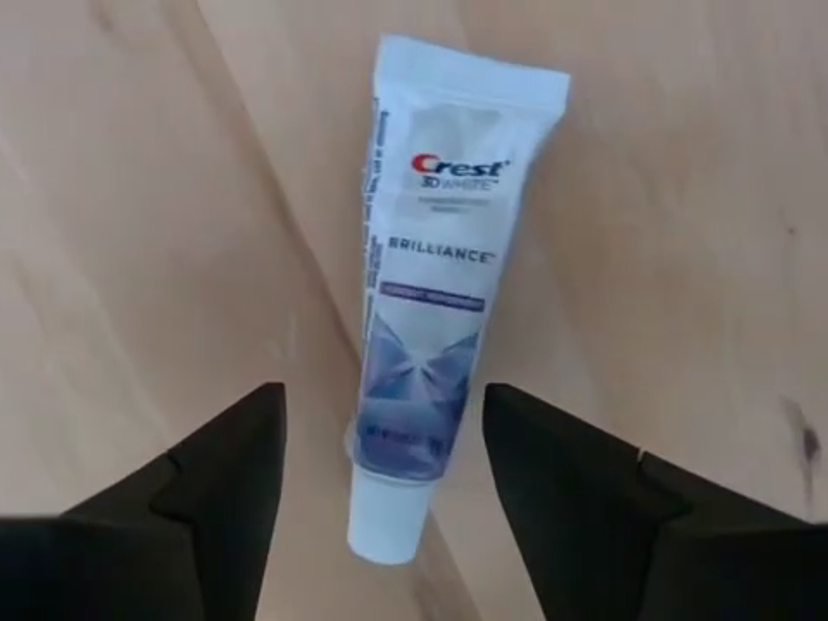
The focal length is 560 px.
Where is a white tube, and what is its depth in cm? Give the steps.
Pixel: (468, 109)
Edge pixels: (363, 555), (477, 58)
Apparent size = sqrt((477 - 363)^2 + (555 - 58)^2) = 510 px
Actual size: about 10.1 cm
Distance = focal length * actual size / apparent size = 560 * 10.1 / 510 = 11.1 cm
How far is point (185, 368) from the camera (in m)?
0.123
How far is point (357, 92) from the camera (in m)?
0.113
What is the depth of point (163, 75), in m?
0.110
